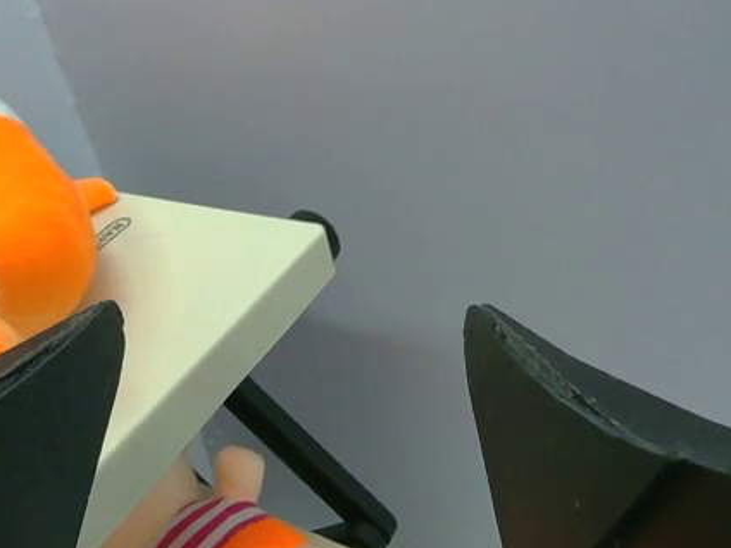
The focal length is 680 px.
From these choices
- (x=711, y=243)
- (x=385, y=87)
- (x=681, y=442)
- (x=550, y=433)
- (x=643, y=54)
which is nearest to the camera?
(x=681, y=442)

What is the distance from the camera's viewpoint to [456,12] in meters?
0.26

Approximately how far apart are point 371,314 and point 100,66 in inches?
8.53

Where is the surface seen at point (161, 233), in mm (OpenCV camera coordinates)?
(-81, -16, 263)

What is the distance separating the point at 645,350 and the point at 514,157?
0.349 feet

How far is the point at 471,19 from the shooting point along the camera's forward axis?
260 millimetres

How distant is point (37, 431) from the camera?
10.2 centimetres

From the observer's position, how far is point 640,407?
0.09 m

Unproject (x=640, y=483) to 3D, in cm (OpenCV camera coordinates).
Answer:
(2.8, 2.1, 7.2)

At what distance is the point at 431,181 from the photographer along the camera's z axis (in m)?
0.32

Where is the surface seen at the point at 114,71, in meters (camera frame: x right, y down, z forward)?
(-0.147, -0.119, 0.382)

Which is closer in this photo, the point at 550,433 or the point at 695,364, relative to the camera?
the point at 550,433

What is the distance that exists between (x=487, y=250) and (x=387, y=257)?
0.195 feet

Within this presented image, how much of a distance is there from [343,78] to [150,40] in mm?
121

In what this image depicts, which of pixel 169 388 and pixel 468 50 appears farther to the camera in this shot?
pixel 468 50

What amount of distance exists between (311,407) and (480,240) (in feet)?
0.71

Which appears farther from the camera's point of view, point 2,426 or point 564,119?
point 564,119

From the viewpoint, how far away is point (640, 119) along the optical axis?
0.823ft

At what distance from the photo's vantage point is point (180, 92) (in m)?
0.37

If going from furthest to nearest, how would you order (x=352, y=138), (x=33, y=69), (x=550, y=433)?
(x=33, y=69), (x=352, y=138), (x=550, y=433)

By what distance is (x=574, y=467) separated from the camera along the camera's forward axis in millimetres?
89

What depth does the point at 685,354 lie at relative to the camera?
0.30 metres

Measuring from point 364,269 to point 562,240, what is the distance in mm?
116
